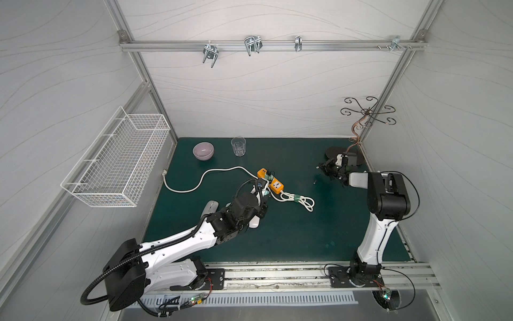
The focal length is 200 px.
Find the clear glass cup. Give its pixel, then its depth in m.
(238, 143), 1.159 m
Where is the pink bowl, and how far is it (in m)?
(203, 151), 1.130 m
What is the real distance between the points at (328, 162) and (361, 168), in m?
0.292
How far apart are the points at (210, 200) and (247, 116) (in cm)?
51.3
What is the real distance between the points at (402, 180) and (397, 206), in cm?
8.5
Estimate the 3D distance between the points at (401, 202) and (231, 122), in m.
0.905
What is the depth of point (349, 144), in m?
1.059
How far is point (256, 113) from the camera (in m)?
1.130
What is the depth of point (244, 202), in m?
0.572
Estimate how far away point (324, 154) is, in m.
1.155
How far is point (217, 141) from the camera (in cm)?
113.6
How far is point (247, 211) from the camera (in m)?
0.579
